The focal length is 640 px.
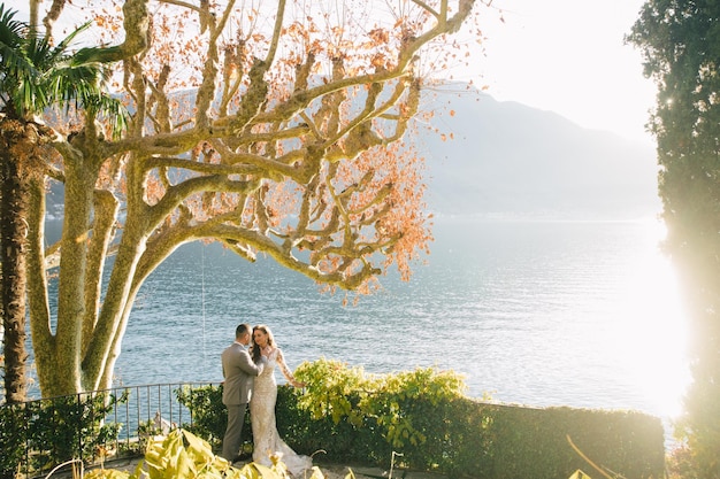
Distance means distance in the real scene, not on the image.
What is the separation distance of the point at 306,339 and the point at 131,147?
2084 inches

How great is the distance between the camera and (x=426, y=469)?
1123cm

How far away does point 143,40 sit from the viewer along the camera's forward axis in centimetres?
1073

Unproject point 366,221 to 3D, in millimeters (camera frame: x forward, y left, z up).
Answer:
(15203, -150, 435)

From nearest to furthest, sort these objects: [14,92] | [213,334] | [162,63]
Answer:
1. [14,92]
2. [162,63]
3. [213,334]

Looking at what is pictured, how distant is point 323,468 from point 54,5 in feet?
34.9

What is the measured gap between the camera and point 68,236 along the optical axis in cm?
1219

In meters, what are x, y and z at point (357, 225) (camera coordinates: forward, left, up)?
(14.95, 0.07, 0.32)

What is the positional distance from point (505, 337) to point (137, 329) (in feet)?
127

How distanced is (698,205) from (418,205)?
619cm

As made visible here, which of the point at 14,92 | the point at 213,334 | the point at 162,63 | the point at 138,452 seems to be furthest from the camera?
the point at 213,334

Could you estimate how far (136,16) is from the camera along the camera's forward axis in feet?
34.5

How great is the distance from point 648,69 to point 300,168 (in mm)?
7308

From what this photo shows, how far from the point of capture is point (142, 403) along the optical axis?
134 ft

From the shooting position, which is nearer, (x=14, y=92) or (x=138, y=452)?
(x=14, y=92)

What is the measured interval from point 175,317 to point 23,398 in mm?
59860

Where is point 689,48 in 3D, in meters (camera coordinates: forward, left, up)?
(12.05, -6.17, 3.58)

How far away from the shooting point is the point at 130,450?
1185 centimetres

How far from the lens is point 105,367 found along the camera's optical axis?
13.8 meters

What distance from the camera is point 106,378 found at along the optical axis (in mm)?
13930

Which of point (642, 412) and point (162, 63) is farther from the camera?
point (162, 63)

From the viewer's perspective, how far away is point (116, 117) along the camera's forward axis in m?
11.5

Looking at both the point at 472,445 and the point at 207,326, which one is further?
the point at 207,326
